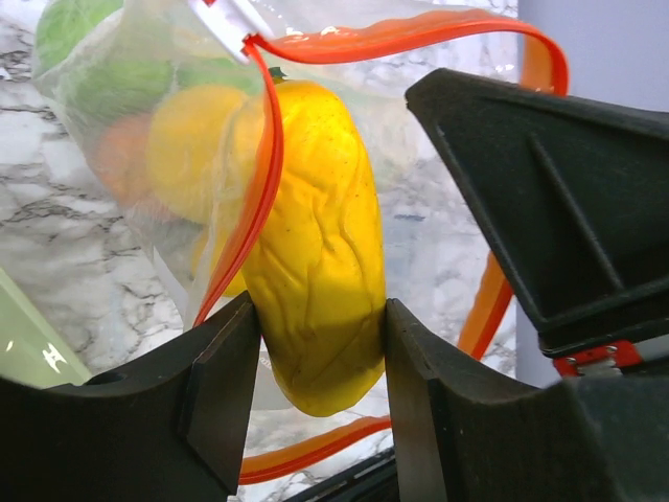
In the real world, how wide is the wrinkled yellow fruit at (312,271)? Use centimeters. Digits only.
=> 4.1
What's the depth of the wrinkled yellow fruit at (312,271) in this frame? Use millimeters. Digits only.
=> 125
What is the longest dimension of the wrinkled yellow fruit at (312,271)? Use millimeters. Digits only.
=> 111
